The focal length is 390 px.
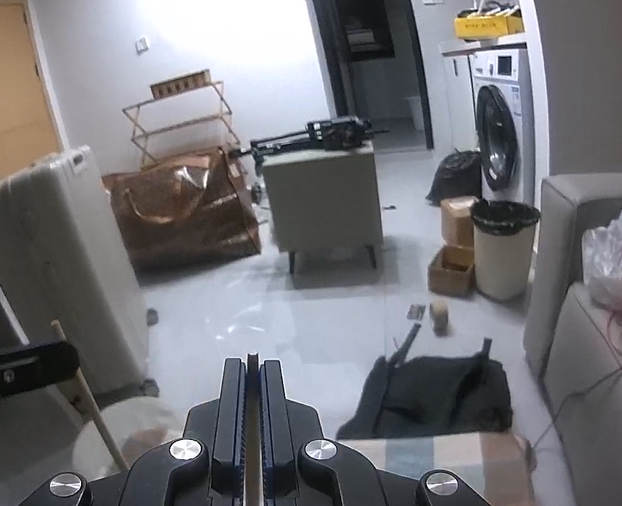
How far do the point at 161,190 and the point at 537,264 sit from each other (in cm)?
153.1

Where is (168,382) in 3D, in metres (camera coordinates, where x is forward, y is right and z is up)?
(1.127, -0.444, -0.409)

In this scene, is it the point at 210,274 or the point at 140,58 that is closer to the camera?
the point at 210,274

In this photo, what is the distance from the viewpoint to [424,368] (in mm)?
932

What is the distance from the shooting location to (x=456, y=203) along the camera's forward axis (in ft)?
5.336

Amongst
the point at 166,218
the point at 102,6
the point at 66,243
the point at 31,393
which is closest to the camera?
the point at 66,243

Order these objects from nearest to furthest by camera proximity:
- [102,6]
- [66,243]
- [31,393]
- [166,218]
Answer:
[66,243] < [31,393] < [166,218] < [102,6]

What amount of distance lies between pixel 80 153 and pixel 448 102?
8.819 feet

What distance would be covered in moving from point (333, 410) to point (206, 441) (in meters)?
0.951

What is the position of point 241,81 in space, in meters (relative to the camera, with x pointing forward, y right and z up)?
(2.354, -0.422, 1.126)

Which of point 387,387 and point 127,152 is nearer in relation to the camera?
point 387,387

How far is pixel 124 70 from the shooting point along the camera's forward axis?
2.358 meters

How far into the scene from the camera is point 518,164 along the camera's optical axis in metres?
1.353

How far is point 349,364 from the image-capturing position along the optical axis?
1112 millimetres

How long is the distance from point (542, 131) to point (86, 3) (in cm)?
301.5

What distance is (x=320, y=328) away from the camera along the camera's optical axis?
4.241 feet

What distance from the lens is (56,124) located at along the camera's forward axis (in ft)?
8.236

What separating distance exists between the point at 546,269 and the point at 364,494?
3.031ft

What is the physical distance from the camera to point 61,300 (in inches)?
33.66

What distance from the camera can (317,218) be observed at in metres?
1.512

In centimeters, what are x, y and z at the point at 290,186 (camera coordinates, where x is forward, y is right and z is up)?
(145.9, -7.5, 25.2)

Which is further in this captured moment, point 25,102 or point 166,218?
point 25,102
